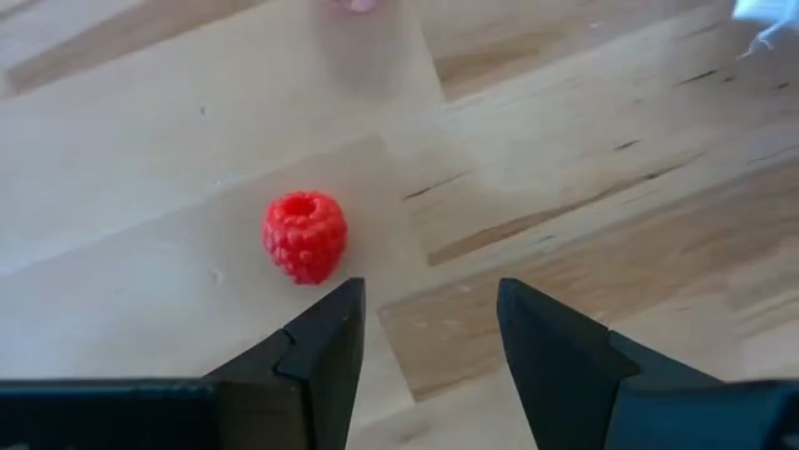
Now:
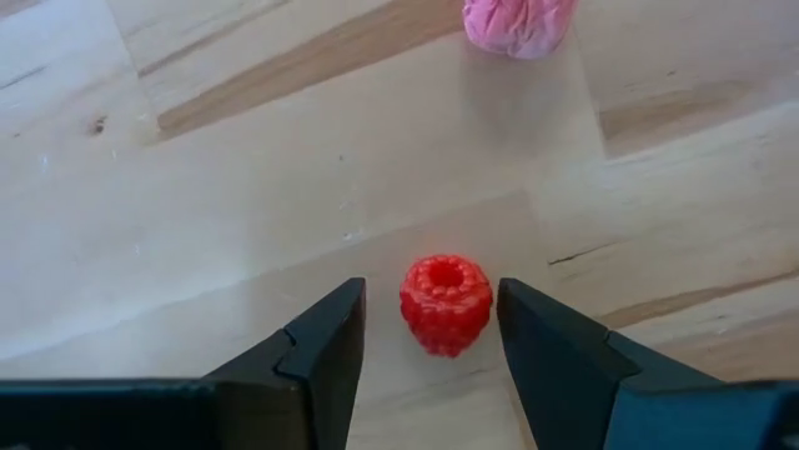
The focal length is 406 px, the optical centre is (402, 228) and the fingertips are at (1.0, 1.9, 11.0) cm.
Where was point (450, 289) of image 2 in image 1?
[300, 217]
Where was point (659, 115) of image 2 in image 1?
[486, 62]
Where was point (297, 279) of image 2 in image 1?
[174, 226]
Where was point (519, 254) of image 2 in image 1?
[378, 191]
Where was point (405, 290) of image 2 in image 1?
[265, 225]
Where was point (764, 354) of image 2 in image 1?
[584, 266]
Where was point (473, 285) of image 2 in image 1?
[325, 214]
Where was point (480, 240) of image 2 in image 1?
[341, 181]
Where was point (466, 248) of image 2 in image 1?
[328, 187]
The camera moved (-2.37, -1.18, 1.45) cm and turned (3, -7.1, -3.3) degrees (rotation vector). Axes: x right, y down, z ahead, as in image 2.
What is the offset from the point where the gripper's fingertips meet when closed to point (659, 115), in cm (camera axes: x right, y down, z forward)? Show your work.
Same point in image 1: (486, 62)
Lens distortion: small
With the camera's turn undone = (486, 62) rotated by (-3, 7.1, 3.3) degrees = (547, 88)
Parallax in x = 547 − 659 = -112 px
Pixels from centre = 547 − 402 = 145 px
Depth = (focal length × move right − pixels from centre × move ahead) / parallax = (406 × (-2.37) − 145 × 1.45) / (-112) = (-962.22 − 210.25) / (-112) = -1172.47 / (-112) = 10.5 cm
Right of the camera = (x − centre x) × depth / focal length = (659 − 402) × 10.5 / 406 = 6.6 cm
Down from the camera = (y − centre y) × depth / focal length = (115 − 228) × 10.5 / 406 = -2.9 cm
Offset = (right, down, depth) − fingertips = (6.6, -2.9, 10.5) − (1.0, 1.9, 11.0) = (5.6, -4.8, -0.5) cm
Between the fingers? no
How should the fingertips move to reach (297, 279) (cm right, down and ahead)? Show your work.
Same point in image 1: (174, 226)
Lens distortion: small
With the camera's turn undone = (174, 226) rotated by (-3, 7.1, 3.3) degrees = (236, 236)
Parallax in x = 236 − 297 = -61 px
Pixels from centre = 236 − 402 = -166 px
Depth = (focal length × move right − pixels from centre × move ahead) / parallax = (406 × (-2.37) − (-166) × 1.45) / (-61) = (-962.22 − (-240.7)) / (-61) = -721.52 / (-61) = 11.8 cm
Right of the camera = (x − centre x) × depth / focal length = (297 − 402) × 11.8 / 406 = -3.1 cm
Down from the camera = (y − centre y) × depth / focal length = (279 − 228) × 11.8 / 406 = 1.5 cm
Offset = (right, down, depth) − fingertips = (-3.1, 1.5, 11.8) − (1.0, 1.9, 11.0) = (-4.1, -0.4, 0.8) cm
Between the fingers? maybe
